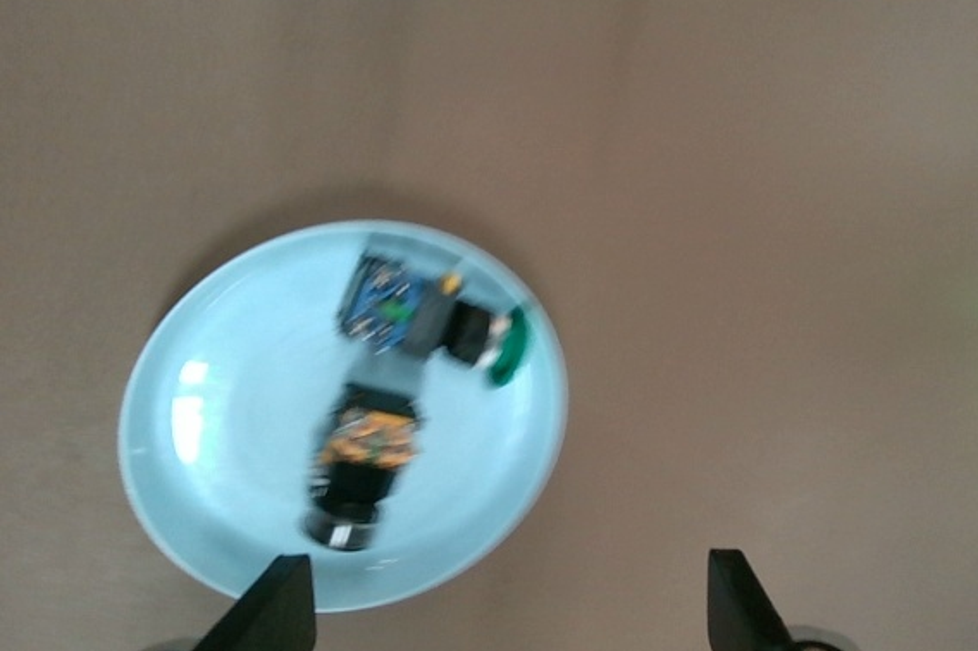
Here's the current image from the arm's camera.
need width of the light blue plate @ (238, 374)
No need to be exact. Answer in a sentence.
The physical width of the light blue plate @ (238, 374) comes out to 186 mm.
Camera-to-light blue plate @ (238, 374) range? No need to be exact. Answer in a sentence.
The estimated depth of the light blue plate @ (238, 374) from the camera is 281 mm.
